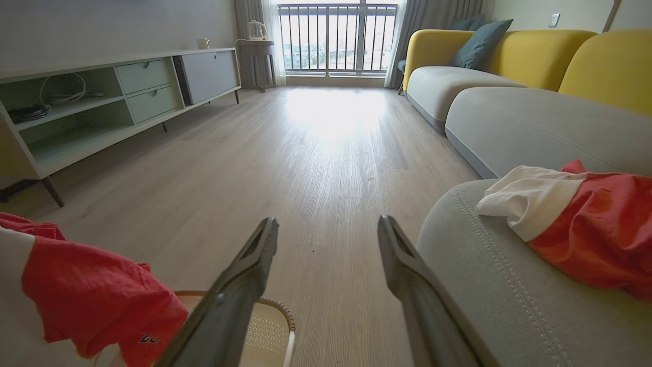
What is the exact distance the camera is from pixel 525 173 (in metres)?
0.337

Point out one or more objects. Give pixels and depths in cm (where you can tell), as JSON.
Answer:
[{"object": "basket", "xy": [283, 310]}, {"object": "clothing", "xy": [92, 295]}, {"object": "seat", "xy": [488, 285], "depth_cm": 29.9}]

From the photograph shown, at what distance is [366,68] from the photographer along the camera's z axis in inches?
145.20

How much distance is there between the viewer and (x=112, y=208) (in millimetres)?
1003

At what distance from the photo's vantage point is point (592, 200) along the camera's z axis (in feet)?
0.802

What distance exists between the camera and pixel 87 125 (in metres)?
1.349

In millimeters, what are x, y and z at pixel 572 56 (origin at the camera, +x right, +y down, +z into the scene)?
(1355, -690, 1308)

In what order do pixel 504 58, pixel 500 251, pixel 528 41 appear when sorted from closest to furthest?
pixel 500 251, pixel 528 41, pixel 504 58

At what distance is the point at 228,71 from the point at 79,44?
1.063 metres

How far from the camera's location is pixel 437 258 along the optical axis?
430 mm

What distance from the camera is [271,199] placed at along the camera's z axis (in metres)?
1.042

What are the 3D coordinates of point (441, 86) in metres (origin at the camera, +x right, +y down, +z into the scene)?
(0.766, -0.635, 1.640)

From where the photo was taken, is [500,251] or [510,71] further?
[510,71]

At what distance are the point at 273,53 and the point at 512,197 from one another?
3461 millimetres

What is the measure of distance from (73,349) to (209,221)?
0.475 meters

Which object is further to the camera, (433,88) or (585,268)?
(433,88)

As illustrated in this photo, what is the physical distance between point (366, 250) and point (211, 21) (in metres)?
2.885

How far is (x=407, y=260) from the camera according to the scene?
0.081 meters
